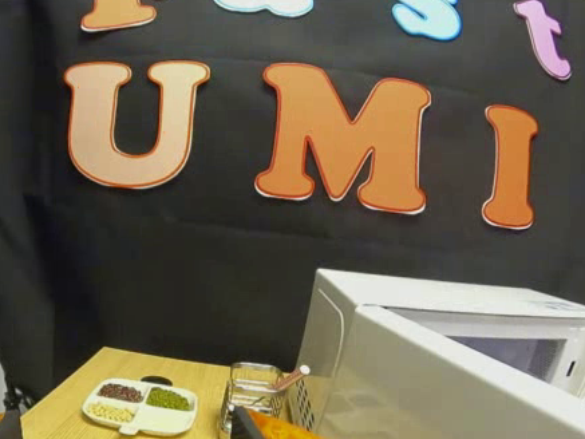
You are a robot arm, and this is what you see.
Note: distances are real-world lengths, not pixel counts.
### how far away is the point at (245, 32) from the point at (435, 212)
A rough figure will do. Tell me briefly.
Around 60 centimeters, point to point.

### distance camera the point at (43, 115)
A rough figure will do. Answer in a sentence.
The point at (43, 115) sits about 89 centimeters away.

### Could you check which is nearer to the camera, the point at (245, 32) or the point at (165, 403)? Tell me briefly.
Looks like the point at (165, 403).

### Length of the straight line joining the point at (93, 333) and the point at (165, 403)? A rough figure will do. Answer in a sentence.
That's roughly 46 centimeters.

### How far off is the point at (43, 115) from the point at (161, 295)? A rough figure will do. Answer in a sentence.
They're about 58 centimeters apart.

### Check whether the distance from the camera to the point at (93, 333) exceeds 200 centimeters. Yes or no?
No

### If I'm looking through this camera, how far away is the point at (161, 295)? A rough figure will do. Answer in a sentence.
The depth is 88 centimeters.

